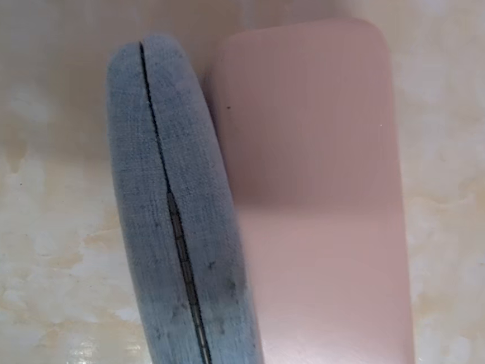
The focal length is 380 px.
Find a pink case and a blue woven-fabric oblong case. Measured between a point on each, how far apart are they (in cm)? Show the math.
Pink case: at (301, 81), depth ~ 12.8 cm
Blue woven-fabric oblong case: at (171, 184), depth ~ 10.1 cm
Difference across the image ~ 5.2 cm
Depth difference = 12.8 - 10.1 = 2.7 cm
Straight-line distance = sqrt(difference across the image**2 + depth difference**2) = sqrt(5.2**2 + 2.7**2) = 5.9 cm
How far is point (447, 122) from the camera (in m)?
0.17
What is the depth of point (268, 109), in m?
0.13
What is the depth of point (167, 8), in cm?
14.7
